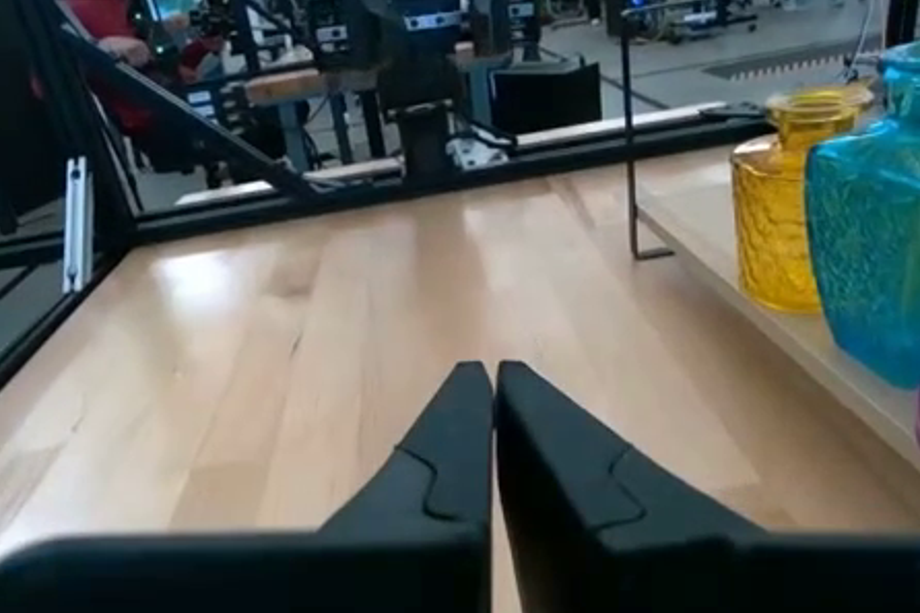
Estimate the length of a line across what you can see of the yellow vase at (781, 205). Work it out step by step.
Actual size ≈ 10.7 cm
Opposite edges: (758, 300), (811, 90)
Size in the image = √((811 − 758)² + (300 − 90)²) = 217 px
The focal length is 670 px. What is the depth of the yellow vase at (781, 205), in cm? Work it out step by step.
Distance from the camera = focal length × actual size ÷ size in the image = 670 × 10.7 ÷ 217 = 33.0 cm
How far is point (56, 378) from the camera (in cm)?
50.2
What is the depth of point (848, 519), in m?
0.27
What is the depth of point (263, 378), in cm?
45.2
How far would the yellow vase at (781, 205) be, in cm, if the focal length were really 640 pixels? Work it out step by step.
Distance from the camera = focal length × actual size ÷ size in the image = 640 × 10.7 ÷ 217 = 31.6 cm
